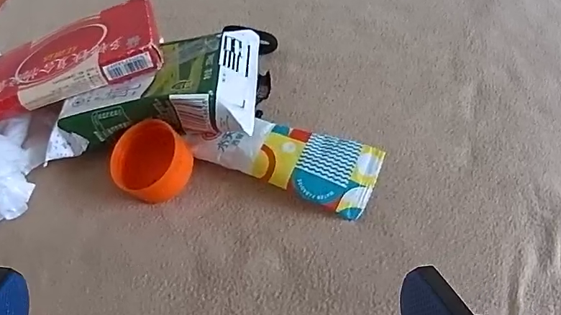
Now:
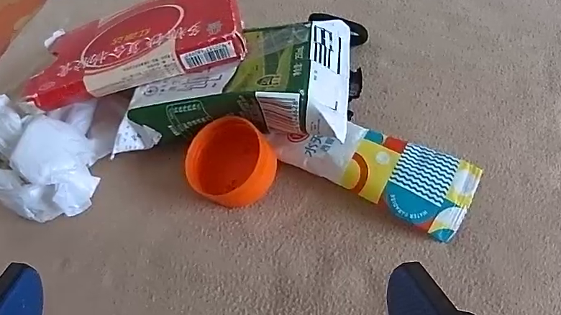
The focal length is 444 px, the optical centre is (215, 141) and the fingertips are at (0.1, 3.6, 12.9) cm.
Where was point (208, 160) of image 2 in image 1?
[131, 160]
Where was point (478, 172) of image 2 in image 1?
[381, 154]
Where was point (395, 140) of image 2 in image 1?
[300, 131]
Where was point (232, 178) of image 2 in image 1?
[152, 175]
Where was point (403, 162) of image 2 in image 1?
[309, 149]
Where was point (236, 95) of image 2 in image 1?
[152, 99]
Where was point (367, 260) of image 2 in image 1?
[281, 240]
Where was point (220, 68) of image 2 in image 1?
[139, 78]
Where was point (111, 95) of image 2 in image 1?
[43, 108]
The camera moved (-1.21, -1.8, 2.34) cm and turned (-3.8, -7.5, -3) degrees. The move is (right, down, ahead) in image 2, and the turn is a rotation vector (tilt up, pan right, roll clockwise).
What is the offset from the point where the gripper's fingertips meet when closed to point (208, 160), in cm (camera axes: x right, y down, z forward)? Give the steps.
Match in image 1: (131, 160)
Lens distortion: small
Without the rotation = (131, 160) rotated by (3.8, 7.5, 3) degrees = (190, 128)
Disparity in y = 128 - 160 = -32 px
Pixels from centre = 128 - 141 = -13 px
Depth = (focal length · move down - pixels from centre · move ahead) / disparity = (444 · (-1.8) - (-13) · 2.34) / (-32) = (-799.2 - (-30.42)) / (-32) = -768.78 / (-32) = 24.0 cm
Right of the camera = (x - centre x) · depth / focal length = (208 - 215) · 24.0 / 444 = -0.4 cm
Down from the camera = (y - centre y) · depth / focal length = (160 - 141) · 24.0 / 444 = 1.0 cm
From the fingertips = (right, down, depth) - fingertips = (-0.4, 1.0, 24.0) - (0.1, 3.6, 12.9) = (-0.5, -2.6, 11.1) cm
Between the fingers? no
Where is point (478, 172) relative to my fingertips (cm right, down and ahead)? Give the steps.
Match in image 1: (381, 154)
Lens distortion: too large to triangulate
Depth by eye ≈ 19.5 cm
Right of the camera ≈ 13.3 cm
Down from the camera ≈ 1.5 cm
From the fingertips = (right, down, depth) - fingertips = (13.3, 1.5, 19.5) - (0.1, 3.6, 12.9) = (13.2, -2.1, 6.6) cm
Between the fingers? no
